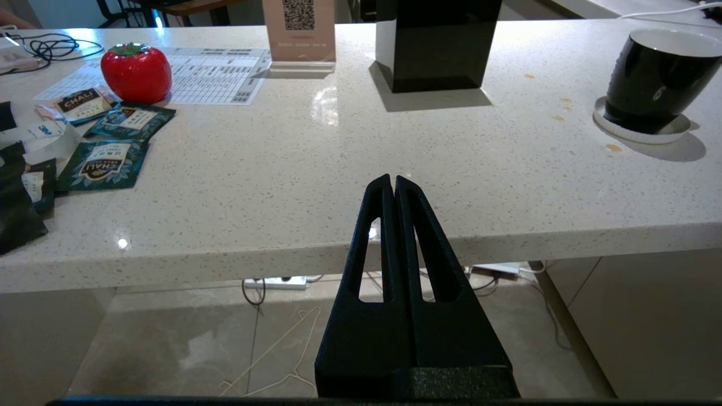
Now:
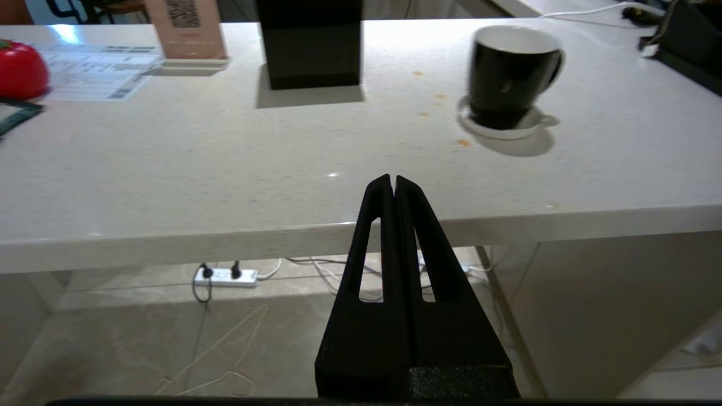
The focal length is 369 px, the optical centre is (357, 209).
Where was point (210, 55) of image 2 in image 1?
[319, 57]
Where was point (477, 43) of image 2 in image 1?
[634, 46]
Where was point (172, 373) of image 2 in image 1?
[231, 376]
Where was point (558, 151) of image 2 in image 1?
[716, 155]
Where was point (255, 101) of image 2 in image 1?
[380, 104]
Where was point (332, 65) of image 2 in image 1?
[457, 67]
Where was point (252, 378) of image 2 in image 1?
[312, 381]
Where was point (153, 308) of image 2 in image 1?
[205, 310]
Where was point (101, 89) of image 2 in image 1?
[220, 93]
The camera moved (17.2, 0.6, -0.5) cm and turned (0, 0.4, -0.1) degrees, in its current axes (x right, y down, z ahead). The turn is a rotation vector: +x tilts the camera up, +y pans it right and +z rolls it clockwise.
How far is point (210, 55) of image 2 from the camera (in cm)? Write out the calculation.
Match in image 1: (319, 57)
Lens distortion: small
Without the rotation = (319, 57) rotated by (0, -0.4, 0.1) degrees = (317, 57)
Shift in x = 317 - 210 = 107 px
Pixels from centre = 317 - 357 = -40 px
Depth = (focal length * move right - pixels from centre * move ahead) / shift = (369 * 17.2 - (-40) * (-0.5)) / 107 = (6346.8 - 20) / 107 = 6326.8 / 107 = 59.1 cm
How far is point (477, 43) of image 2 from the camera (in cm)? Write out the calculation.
Match in image 1: (634, 46)
Lens distortion: too large to triangulate
Depth by eye: about 39.8 cm
